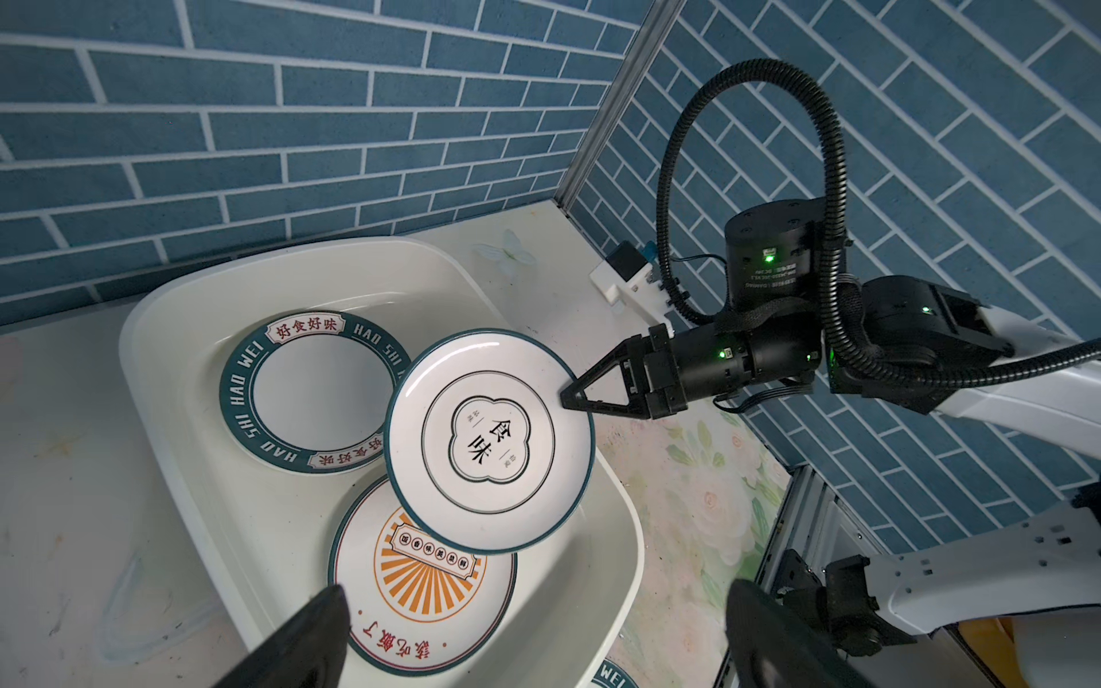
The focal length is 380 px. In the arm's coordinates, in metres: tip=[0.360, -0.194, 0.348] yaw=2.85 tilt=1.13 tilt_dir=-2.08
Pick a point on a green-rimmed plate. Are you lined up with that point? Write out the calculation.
Green-rimmed plate: at (315, 368)
Where the gripper would land if it went straight down: (377, 652)
Offset right in the picture: about -0.117 m
Offset up in the picture: about 0.236 m
Picture right, in the arm's axes = (cos(yaw), sin(yaw)) = (cos(2.85), sin(2.85)) = (-0.958, 0.287)
Picture up, in the arm's axes = (-sin(yaw), cos(yaw)) = (-0.287, -0.958)
Move = offset right * picture right + offset up * picture up = -0.117 * (-0.958, 0.287) + 0.236 * (-0.287, -0.958) = (0.044, -0.260) m
Target = tip + move = (0.360, -0.194) + (0.044, -0.260) = (0.404, -0.454) m
Distance to move = sqrt(0.044^2 + (-0.260)^2) = 0.264 m
Lined up (within 0.02 m)? 0.264 >= 0.02, so no
